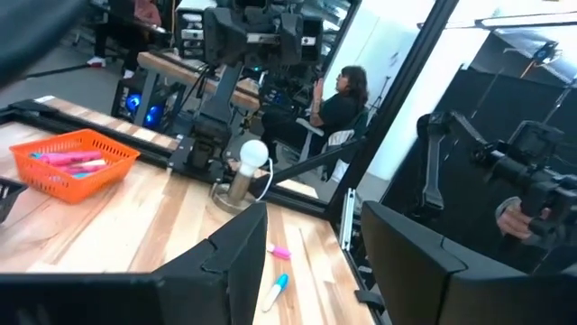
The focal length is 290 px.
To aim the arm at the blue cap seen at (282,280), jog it 2.4 centimeters to the left and 28.7 centimeters down.
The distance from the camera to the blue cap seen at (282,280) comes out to 48.2 centimeters.
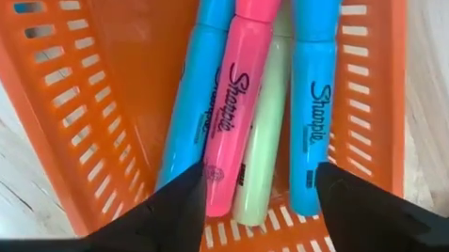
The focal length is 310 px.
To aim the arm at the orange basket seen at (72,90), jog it 6.5 centimeters to the left and 2.9 centimeters up.
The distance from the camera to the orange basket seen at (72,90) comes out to 10.4 centimeters.
